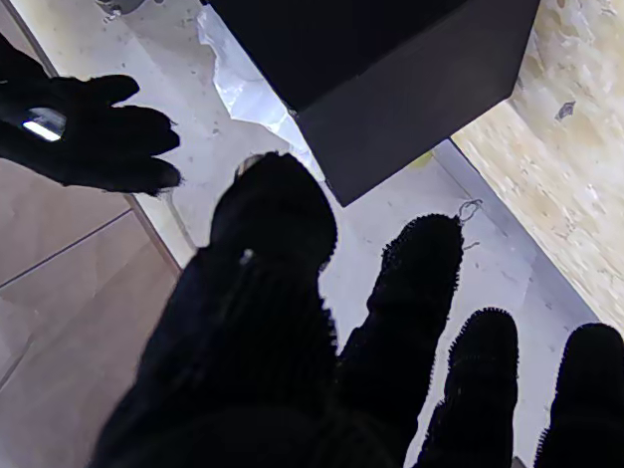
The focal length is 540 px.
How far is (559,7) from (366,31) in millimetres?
107

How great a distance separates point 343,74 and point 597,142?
6.67 inches

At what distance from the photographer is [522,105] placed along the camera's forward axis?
365 mm

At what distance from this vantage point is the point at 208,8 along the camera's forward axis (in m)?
0.28

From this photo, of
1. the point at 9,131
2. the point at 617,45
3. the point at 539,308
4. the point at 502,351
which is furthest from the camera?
the point at 539,308

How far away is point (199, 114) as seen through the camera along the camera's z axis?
0.65 metres

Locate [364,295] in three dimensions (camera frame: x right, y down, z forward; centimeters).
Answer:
(5.5, 6.1, 54.1)

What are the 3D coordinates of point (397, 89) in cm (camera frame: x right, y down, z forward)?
(4.4, -7.3, 27.0)

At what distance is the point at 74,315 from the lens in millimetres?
588

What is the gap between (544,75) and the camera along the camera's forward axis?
0.31 m

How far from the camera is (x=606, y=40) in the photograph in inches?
9.55

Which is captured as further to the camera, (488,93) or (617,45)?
(488,93)

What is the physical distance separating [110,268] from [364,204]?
26.8 centimetres

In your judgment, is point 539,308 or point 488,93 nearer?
point 488,93

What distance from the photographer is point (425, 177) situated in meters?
0.58

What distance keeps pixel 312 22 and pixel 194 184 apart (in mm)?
391

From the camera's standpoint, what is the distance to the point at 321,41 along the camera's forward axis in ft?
0.81

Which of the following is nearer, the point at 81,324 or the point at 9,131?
the point at 9,131

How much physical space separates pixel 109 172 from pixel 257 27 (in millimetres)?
122

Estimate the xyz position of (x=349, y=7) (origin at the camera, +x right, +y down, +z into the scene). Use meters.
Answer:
(0.018, -0.103, 0.248)

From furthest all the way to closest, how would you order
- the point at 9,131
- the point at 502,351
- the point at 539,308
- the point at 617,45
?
the point at 539,308
the point at 9,131
the point at 617,45
the point at 502,351

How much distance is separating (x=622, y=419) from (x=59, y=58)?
0.75 meters

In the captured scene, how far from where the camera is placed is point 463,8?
0.783ft
